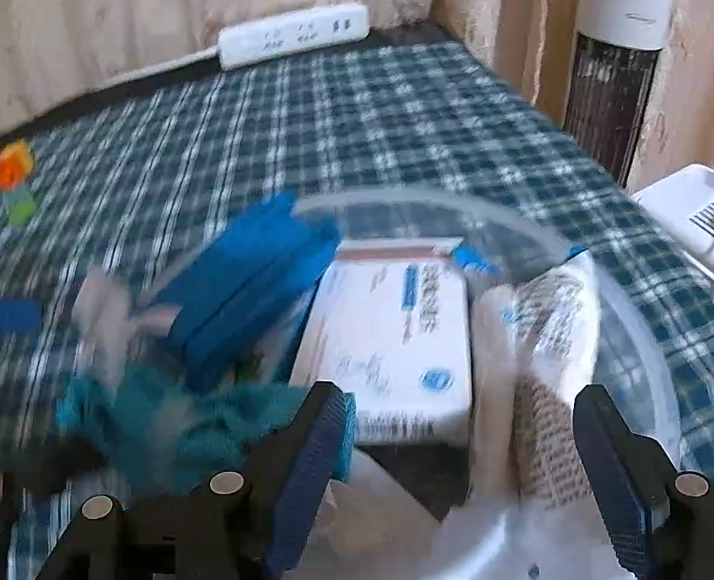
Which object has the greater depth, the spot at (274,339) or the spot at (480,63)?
The spot at (480,63).

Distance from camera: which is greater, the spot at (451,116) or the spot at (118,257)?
The spot at (451,116).

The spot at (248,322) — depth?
Approximately 17.7 cm.

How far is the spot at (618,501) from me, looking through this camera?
Approximately 7.1 cm.

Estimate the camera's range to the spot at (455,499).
Approximately 13.4 cm.

